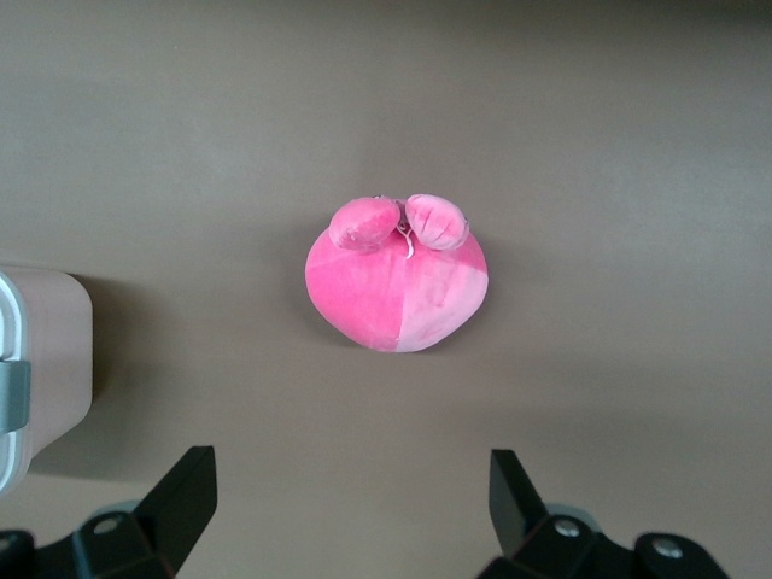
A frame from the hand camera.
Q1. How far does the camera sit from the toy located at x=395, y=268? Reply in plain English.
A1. From the lens, the toy located at x=395, y=268 is about 0.403 metres away.

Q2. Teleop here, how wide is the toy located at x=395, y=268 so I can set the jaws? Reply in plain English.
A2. The span of the toy located at x=395, y=268 from edge to edge is 0.179 metres.

